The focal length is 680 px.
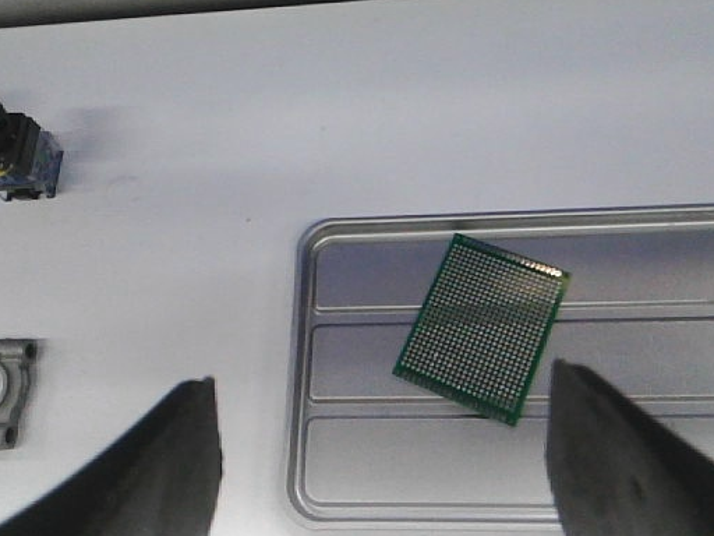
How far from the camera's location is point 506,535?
286mm

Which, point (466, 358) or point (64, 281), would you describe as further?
point (64, 281)

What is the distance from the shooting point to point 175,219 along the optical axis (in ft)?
1.222

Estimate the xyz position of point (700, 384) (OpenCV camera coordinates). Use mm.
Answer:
(150, 51, 299)

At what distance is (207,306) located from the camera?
0.349m

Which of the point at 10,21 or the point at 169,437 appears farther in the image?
the point at 10,21

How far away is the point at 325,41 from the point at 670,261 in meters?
0.232

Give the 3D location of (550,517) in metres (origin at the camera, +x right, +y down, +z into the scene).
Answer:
(0.080, 0.102, 0.286)

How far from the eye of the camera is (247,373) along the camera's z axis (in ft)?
1.088

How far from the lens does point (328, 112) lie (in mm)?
388

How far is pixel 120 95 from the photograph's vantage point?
413 mm

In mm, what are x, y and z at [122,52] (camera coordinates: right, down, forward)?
(-146, -134, 427)

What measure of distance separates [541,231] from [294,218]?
0.420ft

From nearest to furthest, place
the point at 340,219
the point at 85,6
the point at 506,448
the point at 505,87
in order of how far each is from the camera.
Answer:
1. the point at 506,448
2. the point at 340,219
3. the point at 505,87
4. the point at 85,6

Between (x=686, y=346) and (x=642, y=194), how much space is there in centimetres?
8.1

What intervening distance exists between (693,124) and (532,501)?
0.691 feet

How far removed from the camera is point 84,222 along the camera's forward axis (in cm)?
37.9

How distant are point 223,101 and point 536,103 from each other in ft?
0.590

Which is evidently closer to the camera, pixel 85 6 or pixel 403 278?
pixel 403 278

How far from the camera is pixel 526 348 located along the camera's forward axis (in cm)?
31.4

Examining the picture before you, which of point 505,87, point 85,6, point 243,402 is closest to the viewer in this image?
point 243,402

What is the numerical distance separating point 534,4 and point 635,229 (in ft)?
0.514

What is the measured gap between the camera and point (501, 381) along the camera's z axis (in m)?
0.309
